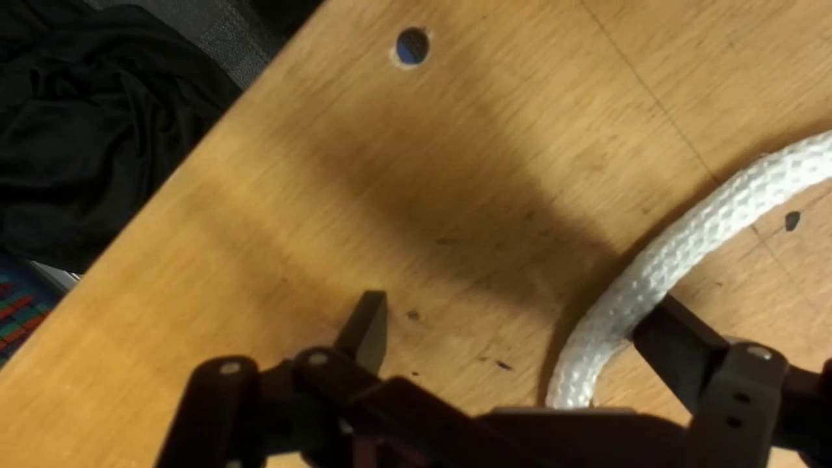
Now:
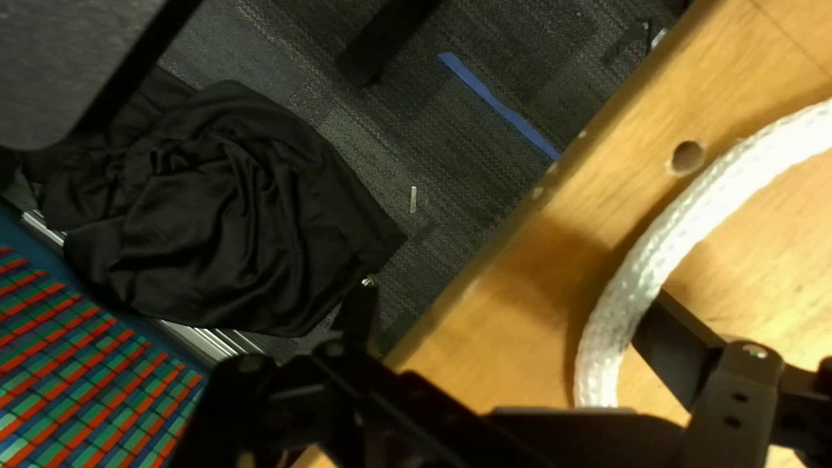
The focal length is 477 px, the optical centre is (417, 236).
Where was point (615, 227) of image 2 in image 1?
[335, 126]
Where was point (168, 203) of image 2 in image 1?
[48, 131]
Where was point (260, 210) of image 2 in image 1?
[158, 154]
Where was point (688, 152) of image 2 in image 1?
[416, 42]
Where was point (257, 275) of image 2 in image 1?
hidden
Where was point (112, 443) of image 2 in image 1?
out of view
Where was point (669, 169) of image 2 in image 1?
[393, 60]
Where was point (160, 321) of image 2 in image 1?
[31, 262]
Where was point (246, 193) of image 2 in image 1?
[142, 132]
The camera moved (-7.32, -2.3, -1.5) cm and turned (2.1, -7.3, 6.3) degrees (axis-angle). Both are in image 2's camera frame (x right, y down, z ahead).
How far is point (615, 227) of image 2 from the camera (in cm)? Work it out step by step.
Same point in image 1: (335, 126)
Lens distortion: small
Corrected for the turn = (335, 126) rotated by (-2.1, 7.3, -6.3) degrees = (387, 152)
Shift in x = 387 − 615 = -228 px
Pixels from centre = 387 − 417 = -30 px
Depth = (focal length × move right − pixels from centre × move ahead) ÷ shift = (477 × (-7.32) − (-30) × (-1.5)) ÷ (-228) = (-3491.64 − 45) ÷ (-228) = -3536.64 ÷ (-228) = 15.5 cm
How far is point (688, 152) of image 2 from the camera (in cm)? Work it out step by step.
Same point in image 1: (416, 42)
Lens distortion: small
Corrected for the turn = (416, 42) rotated by (-2.1, 7.3, -6.3) degrees = (456, 59)
Shift in x = 456 − 688 = -232 px
Pixels from centre = 456 − 417 = 39 px
Depth = (focal length × move right − pixels from centre × move ahead) ÷ shift = (477 × (-7.32) − 39 × (-1.5)) ÷ (-232) = (-3491.64 − (-58.5)) ÷ (-232) = -3433.14 ÷ (-232) = 14.8 cm
